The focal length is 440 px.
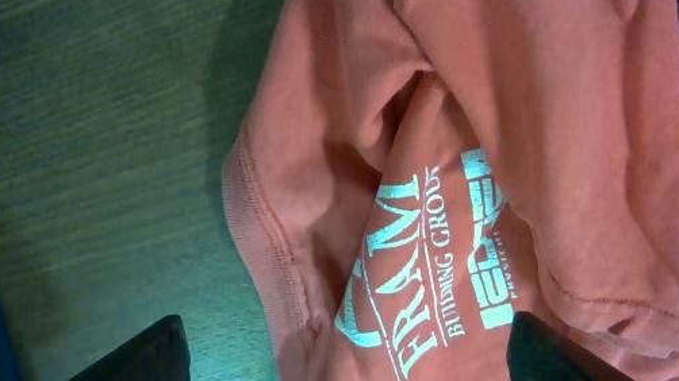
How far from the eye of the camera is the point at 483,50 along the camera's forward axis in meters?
0.127

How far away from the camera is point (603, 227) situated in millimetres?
149

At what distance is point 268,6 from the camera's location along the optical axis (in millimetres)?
166

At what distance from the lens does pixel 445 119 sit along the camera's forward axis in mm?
150

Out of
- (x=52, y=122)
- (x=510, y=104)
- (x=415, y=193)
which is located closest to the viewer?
(x=510, y=104)

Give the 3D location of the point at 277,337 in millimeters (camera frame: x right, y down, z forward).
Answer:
(-29, 70, 213)

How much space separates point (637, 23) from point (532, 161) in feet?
0.169

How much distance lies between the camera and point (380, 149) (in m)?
0.161

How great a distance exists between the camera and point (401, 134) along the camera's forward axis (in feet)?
0.498

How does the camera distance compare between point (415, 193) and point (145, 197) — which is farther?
point (145, 197)

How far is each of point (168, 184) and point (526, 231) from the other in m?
0.153

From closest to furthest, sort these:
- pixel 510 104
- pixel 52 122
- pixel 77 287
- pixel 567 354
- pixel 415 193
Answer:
pixel 567 354, pixel 510 104, pixel 415 193, pixel 52 122, pixel 77 287

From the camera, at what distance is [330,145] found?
174 mm

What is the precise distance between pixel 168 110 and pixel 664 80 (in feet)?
0.587

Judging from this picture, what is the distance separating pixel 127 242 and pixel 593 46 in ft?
0.645

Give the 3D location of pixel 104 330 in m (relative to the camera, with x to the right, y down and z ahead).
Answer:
(-0.113, 0.068, 0.216)

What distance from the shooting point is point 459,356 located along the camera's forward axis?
213 mm

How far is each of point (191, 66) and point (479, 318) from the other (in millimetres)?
168

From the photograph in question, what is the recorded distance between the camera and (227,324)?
0.213 meters

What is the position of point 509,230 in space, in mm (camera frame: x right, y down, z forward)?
(70, 16, 180)

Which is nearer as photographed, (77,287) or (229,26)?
(229,26)

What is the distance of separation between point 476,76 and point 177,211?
0.136m
